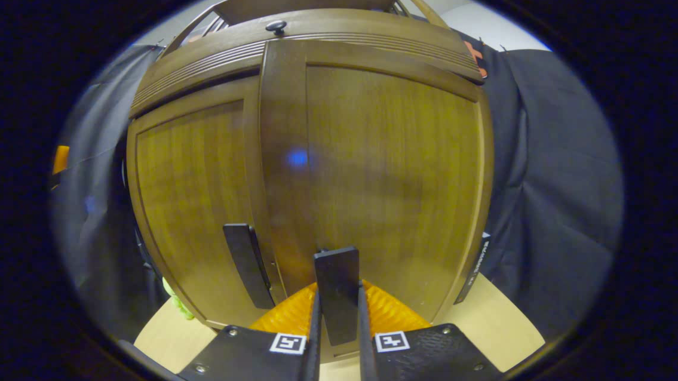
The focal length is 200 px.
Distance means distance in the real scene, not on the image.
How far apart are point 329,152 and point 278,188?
0.045 meters

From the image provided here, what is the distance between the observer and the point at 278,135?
4.65 inches

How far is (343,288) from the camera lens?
125mm

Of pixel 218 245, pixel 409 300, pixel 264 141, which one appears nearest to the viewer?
pixel 264 141

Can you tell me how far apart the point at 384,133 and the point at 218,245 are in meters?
0.185

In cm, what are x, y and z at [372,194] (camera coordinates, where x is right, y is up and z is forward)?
(2.6, -0.4, 14.7)

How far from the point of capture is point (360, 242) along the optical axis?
0.155 m

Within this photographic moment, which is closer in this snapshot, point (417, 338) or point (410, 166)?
point (417, 338)

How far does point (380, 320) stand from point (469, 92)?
9.21 inches

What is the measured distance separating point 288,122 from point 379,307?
148 millimetres

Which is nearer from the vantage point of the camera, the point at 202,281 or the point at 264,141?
the point at 264,141

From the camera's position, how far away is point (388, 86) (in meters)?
0.127

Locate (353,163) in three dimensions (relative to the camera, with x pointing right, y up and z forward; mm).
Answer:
(10, 22, 138)

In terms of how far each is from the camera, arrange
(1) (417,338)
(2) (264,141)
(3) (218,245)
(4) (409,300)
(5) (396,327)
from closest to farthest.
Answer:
(1) (417,338) < (5) (396,327) < (2) (264,141) < (3) (218,245) < (4) (409,300)

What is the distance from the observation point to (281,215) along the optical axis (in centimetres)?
13.1

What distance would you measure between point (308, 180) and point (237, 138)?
68mm

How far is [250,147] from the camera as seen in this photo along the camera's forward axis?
0.410 ft

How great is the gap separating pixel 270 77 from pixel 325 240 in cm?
14.7

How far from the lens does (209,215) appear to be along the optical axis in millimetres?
144

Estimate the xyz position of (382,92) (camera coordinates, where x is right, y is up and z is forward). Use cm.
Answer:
(3.3, 8.6, 12.8)

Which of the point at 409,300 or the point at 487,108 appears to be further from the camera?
the point at 409,300

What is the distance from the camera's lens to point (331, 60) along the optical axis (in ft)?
0.375

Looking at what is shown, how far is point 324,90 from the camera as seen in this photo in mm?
121
